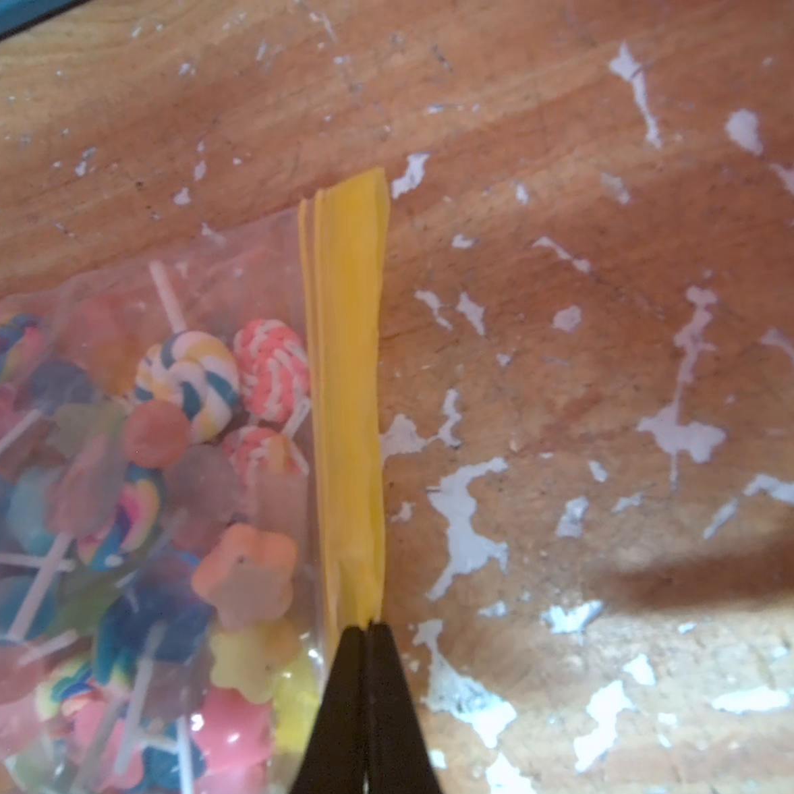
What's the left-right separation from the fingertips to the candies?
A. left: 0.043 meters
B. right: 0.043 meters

A. left: 0.043 meters

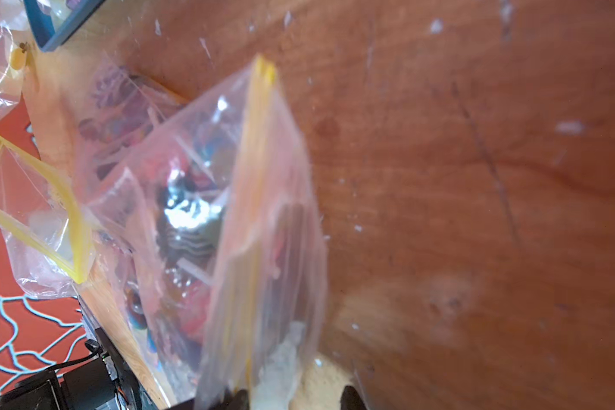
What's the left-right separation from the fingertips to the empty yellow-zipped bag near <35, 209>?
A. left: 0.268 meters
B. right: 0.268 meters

A. left: 0.268 meters

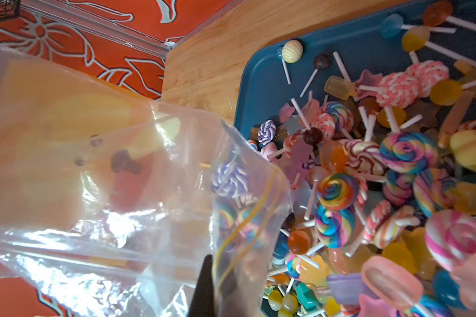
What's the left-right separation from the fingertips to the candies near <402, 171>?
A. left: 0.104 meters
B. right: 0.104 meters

B. right: 0.104 meters

